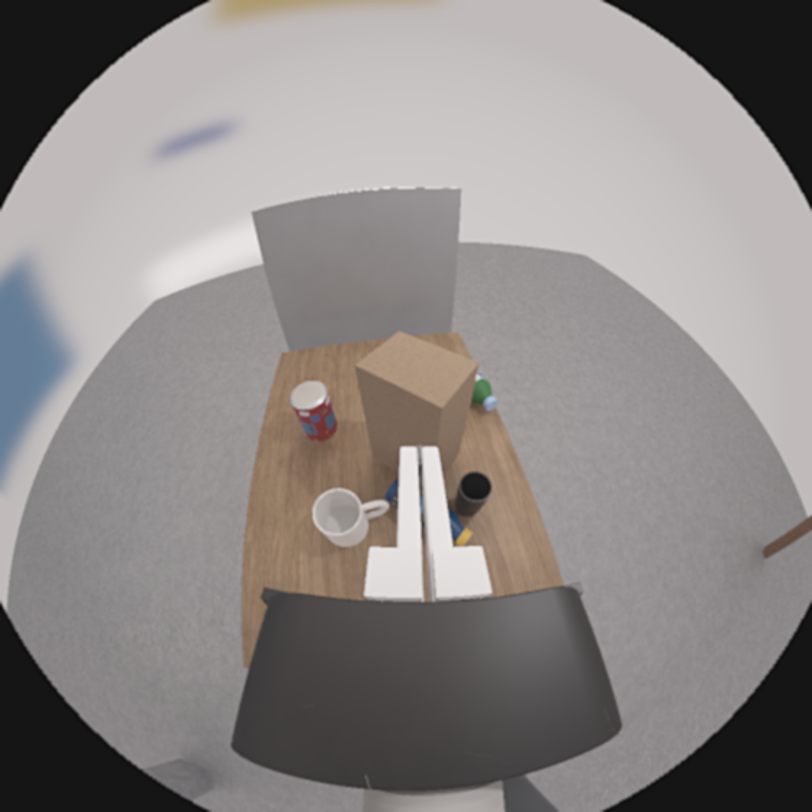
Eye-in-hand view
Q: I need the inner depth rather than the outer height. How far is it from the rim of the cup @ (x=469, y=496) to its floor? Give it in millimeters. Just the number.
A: 78
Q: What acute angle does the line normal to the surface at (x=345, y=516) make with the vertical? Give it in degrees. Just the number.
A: 0
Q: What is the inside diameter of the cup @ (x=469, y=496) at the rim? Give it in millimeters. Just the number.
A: 49
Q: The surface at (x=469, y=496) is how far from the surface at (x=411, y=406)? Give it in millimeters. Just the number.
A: 230
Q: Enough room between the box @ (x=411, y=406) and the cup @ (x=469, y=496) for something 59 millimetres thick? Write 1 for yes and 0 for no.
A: 0
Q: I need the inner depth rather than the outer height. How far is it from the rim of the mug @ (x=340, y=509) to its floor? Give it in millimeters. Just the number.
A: 68
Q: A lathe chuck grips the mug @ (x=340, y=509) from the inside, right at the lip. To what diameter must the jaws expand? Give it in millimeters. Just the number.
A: 72
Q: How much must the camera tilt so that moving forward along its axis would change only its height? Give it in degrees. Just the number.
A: 42
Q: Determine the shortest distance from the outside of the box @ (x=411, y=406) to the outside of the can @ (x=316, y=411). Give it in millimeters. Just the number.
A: 100
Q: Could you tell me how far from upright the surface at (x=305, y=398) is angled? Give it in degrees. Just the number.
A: 89
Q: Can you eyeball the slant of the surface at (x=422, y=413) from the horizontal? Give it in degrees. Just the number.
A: 90
